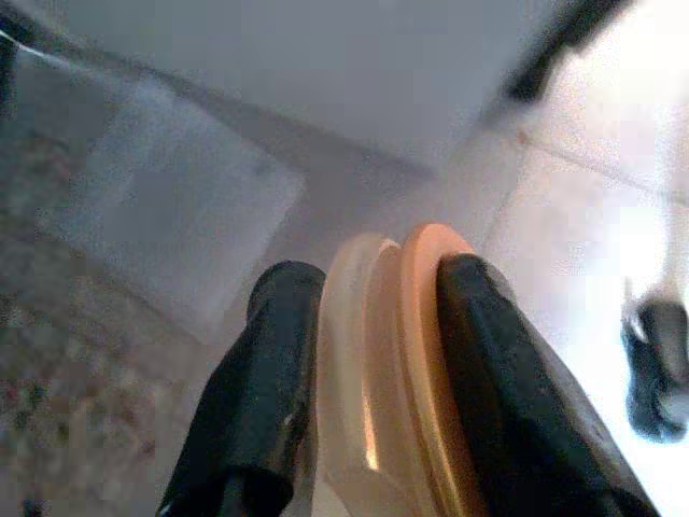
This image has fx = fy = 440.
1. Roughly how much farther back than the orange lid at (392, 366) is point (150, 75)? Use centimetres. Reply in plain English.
That's about 60.3cm.
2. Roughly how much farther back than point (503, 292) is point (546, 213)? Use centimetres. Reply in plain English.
That's about 54.3cm.
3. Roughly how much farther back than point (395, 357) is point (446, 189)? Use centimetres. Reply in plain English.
That's about 56.2cm.
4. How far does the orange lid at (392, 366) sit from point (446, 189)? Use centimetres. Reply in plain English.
I get 59.0cm.
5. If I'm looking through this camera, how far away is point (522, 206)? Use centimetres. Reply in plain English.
About 62.1cm from the camera.
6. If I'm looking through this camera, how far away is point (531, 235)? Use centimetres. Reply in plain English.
62.0cm.
